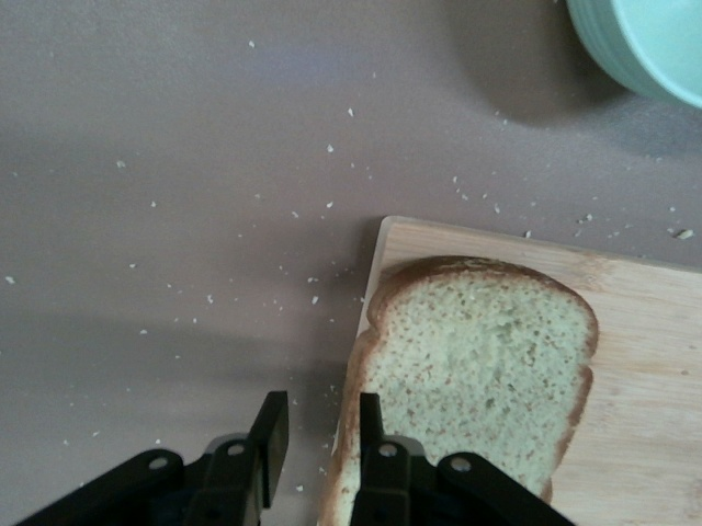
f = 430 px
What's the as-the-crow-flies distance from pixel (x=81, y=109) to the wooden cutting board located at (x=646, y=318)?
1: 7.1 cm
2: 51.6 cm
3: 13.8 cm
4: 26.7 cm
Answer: 4
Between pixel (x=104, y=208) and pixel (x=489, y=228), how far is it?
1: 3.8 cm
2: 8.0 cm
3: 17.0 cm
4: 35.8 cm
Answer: 3
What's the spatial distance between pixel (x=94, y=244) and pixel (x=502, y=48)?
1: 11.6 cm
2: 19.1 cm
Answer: 2
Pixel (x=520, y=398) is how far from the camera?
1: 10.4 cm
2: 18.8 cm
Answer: 2
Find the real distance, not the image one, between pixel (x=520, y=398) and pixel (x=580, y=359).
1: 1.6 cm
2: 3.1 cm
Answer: 2
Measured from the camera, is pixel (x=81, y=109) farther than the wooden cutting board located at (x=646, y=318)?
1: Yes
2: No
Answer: 2
